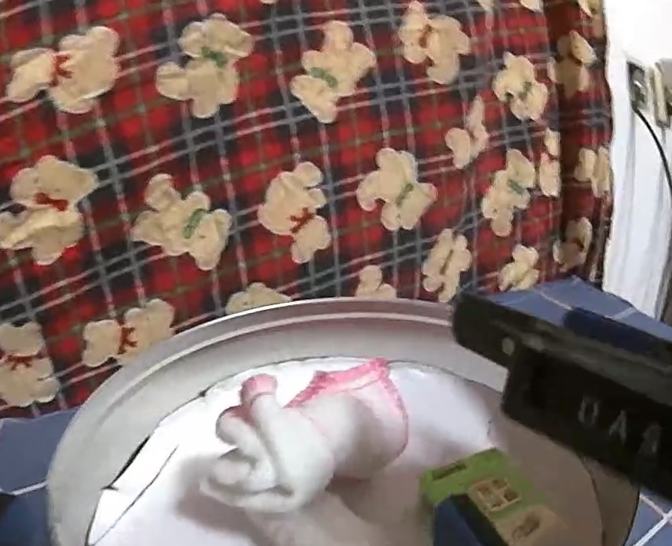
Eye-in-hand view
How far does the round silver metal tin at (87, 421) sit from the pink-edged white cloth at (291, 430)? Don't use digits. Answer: Ten centimetres
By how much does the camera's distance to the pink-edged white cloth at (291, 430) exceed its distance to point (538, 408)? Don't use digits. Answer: Eight centimetres
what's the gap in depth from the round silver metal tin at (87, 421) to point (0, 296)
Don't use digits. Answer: Seven centimetres
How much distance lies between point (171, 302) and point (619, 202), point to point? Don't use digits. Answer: Sixty-two centimetres
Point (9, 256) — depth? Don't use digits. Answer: Twenty-seven centimetres
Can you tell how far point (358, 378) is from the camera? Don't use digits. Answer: Twenty-four centimetres
